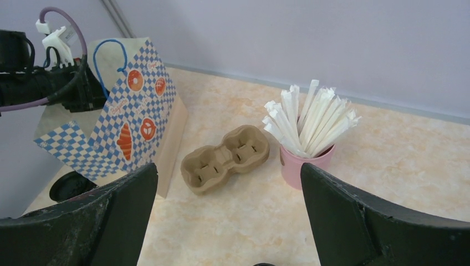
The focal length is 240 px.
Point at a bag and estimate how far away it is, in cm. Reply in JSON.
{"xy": [105, 141], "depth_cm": 42.8}
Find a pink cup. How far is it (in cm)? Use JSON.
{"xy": [292, 162], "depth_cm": 47.0}
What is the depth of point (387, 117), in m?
0.631
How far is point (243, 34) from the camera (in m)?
0.686
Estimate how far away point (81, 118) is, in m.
0.447
